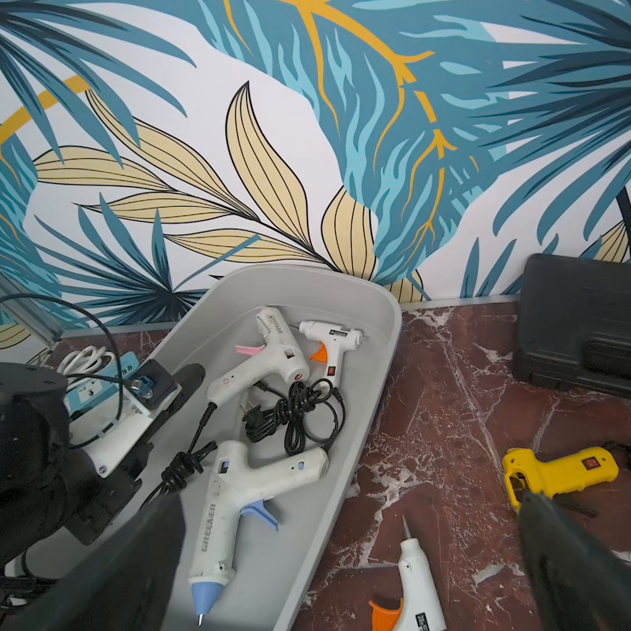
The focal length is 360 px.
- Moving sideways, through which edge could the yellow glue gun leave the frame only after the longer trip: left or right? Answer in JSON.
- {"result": "left"}
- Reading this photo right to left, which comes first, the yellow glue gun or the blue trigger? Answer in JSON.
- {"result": "the yellow glue gun"}
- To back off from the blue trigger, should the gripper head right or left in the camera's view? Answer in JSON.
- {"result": "right"}
